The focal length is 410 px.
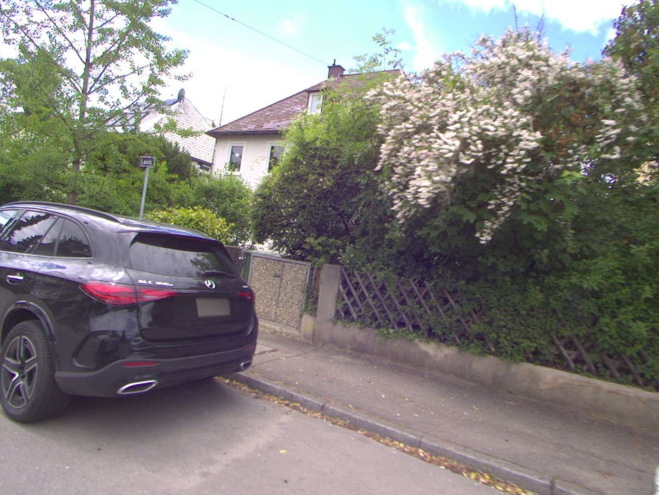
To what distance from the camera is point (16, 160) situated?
12.0m

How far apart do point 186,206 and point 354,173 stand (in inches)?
193

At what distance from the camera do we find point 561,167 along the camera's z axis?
392 centimetres

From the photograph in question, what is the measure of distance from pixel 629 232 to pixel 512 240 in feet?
4.11

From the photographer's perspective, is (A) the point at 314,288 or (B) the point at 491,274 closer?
(B) the point at 491,274

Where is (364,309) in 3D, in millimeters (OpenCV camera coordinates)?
(521, 879, 5972)

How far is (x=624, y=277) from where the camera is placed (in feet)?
14.0

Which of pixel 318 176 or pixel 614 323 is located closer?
pixel 614 323

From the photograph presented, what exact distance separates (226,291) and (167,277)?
0.55 meters

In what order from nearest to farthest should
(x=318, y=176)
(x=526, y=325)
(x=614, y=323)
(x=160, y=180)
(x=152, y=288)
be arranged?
(x=152, y=288)
(x=614, y=323)
(x=526, y=325)
(x=318, y=176)
(x=160, y=180)

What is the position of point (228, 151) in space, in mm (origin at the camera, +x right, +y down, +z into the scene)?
(-5282, -4802, 21504)

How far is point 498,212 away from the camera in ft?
14.1

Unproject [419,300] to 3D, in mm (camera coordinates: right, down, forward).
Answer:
(1245, 701, 5557)

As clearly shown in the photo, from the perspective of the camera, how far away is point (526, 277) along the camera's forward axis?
5.01 meters

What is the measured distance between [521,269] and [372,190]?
2435 mm

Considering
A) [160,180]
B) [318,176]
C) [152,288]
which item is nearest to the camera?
[152,288]

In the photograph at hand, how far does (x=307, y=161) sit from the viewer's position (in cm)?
650

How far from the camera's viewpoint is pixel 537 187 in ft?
13.6

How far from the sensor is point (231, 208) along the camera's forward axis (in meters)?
10.6

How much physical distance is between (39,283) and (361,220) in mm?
5132

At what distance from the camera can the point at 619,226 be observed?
14.0 feet

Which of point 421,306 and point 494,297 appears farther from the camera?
point 421,306

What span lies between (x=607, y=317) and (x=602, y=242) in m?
0.81
